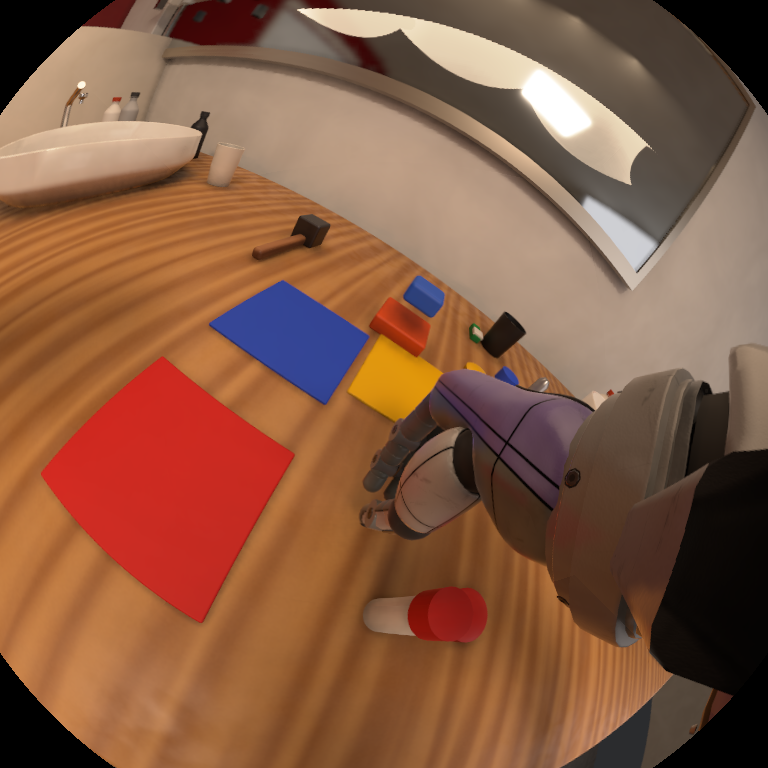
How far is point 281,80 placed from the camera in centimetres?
49.2

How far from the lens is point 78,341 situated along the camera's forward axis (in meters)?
0.136

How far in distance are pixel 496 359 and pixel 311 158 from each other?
0.811m

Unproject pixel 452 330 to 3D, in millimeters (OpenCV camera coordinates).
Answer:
(134, -105, 537)

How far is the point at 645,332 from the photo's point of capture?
69.0 cm

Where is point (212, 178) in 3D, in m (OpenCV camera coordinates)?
(-0.387, -0.464, 0.435)

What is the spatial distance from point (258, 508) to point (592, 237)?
925 mm

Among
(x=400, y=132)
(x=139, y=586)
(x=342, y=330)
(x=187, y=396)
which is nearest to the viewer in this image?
(x=139, y=586)

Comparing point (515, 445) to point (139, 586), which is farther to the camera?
point (139, 586)

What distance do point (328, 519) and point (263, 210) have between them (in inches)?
22.87

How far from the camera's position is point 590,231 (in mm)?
560

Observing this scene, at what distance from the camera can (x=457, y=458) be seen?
0.281 ft

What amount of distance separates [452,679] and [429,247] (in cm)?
91.0

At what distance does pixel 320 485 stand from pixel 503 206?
0.825 m

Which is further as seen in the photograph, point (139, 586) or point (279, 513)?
point (279, 513)

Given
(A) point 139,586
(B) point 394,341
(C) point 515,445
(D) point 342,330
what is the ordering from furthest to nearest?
(B) point 394,341, (D) point 342,330, (A) point 139,586, (C) point 515,445

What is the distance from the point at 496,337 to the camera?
1.784 ft

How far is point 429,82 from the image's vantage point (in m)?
0.437

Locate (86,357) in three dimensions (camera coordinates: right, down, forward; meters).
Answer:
(-0.240, -0.021, 0.136)

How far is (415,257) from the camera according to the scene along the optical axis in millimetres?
801

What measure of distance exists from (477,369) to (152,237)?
1.764 feet

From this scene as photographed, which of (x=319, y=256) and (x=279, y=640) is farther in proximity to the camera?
(x=319, y=256)

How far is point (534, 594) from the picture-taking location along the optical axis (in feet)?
0.719
